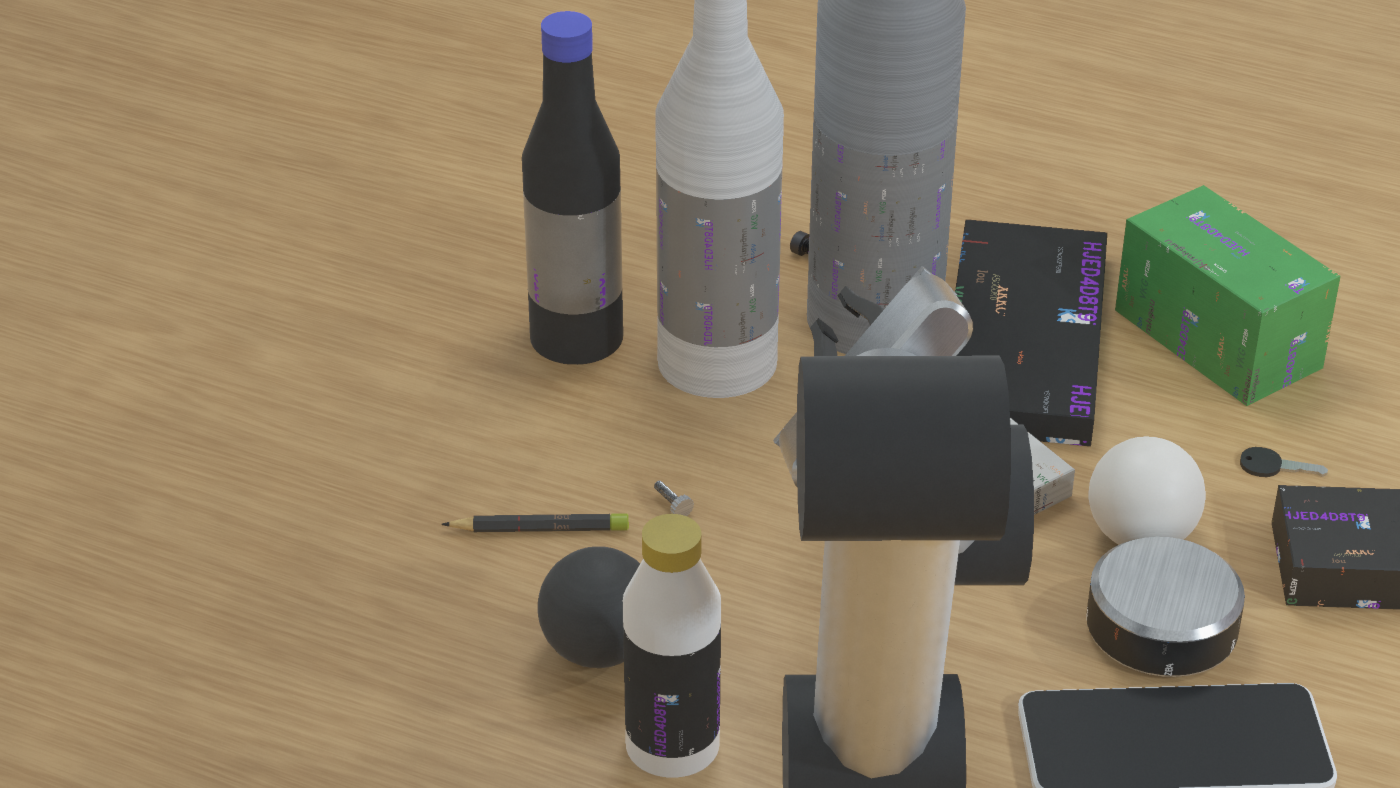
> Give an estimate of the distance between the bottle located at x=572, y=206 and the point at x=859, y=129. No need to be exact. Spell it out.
eighteen centimetres
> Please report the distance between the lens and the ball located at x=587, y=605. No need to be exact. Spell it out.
one hundred forty-three centimetres
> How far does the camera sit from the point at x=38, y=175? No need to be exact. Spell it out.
one hundred eighty-five centimetres
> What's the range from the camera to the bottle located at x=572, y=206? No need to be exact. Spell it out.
one hundred sixty-one centimetres
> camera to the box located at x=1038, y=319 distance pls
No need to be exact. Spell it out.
one hundred sixty-nine centimetres
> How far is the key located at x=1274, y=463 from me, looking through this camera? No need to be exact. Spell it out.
one hundred sixty-one centimetres
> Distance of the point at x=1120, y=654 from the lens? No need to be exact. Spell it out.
one hundred forty-seven centimetres
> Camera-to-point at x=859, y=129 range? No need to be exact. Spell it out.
one hundred fifty-nine centimetres
